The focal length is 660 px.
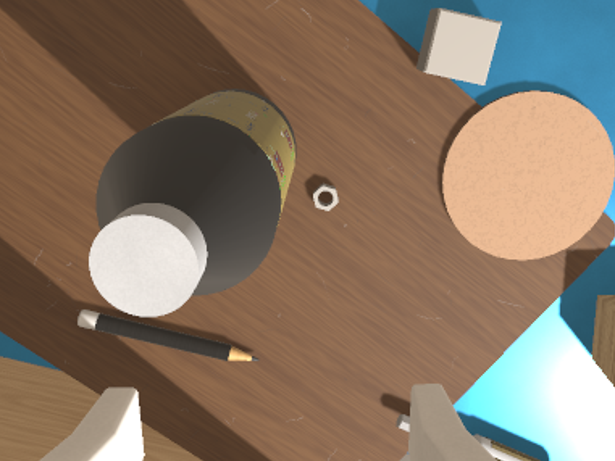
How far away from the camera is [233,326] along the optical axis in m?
0.39

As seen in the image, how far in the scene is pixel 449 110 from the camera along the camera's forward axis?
35.0 centimetres

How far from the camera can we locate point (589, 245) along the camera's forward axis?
37.0cm

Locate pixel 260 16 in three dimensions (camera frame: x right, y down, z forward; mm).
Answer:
(-24, -110, 340)

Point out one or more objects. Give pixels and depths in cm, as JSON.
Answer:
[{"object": "block", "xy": [457, 45], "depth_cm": 31.0}, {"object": "bottle", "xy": [199, 186], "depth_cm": 20.8}, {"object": "nut", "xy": [325, 205], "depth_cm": 36.3}, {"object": "coaster", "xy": [528, 174], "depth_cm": 35.5}, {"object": "pen", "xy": [162, 337], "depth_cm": 38.6}]

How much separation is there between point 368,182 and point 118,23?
0.15 metres

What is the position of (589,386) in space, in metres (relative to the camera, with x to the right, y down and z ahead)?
(0.176, 0.097, 0.398)

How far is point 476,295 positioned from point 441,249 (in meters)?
0.04

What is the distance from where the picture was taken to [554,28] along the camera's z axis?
0.34 meters

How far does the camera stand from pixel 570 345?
1.281 feet

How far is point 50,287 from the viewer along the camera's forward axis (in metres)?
0.39

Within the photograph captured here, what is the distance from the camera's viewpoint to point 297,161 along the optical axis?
362mm

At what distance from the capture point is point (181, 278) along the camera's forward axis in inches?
7.24
